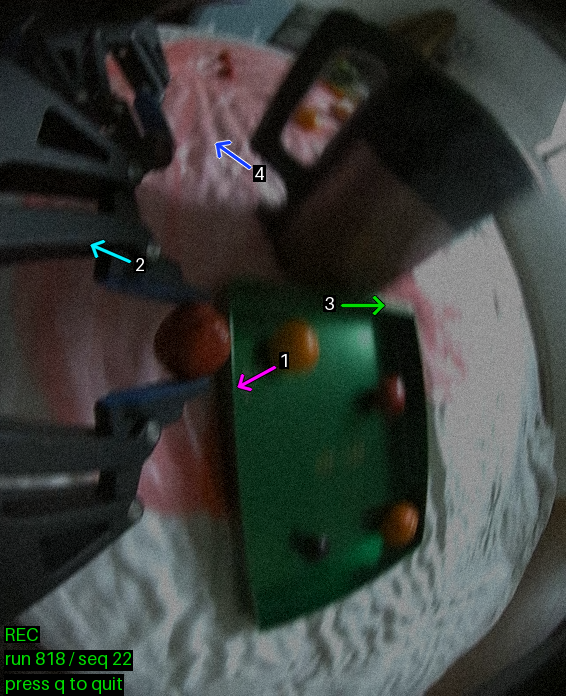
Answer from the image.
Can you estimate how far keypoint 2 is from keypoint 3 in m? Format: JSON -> {"estimate_m": 0.256}
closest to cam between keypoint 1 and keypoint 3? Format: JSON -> {"estimate": "keypoint 1"}
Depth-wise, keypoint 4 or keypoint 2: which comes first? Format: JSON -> {"estimate": "keypoint 2"}
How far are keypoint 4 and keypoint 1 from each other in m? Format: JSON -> {"estimate_m": 0.252}
